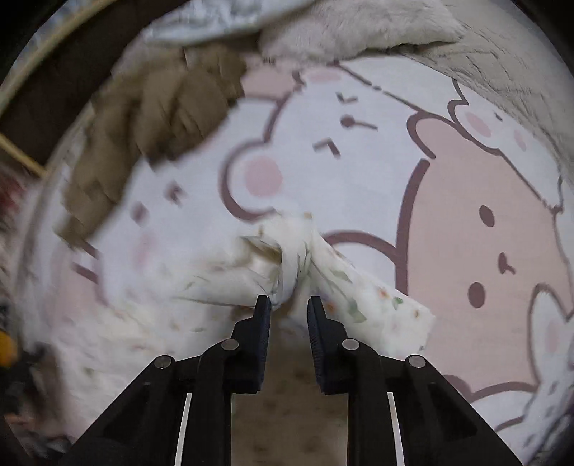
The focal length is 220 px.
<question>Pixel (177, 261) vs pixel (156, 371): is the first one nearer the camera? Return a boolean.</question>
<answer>false</answer>
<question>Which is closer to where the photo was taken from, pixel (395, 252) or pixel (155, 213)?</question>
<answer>pixel (395, 252)</answer>
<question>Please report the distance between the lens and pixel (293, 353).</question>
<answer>0.154 meters</answer>
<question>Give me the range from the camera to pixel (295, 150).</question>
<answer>0.219 meters</answer>
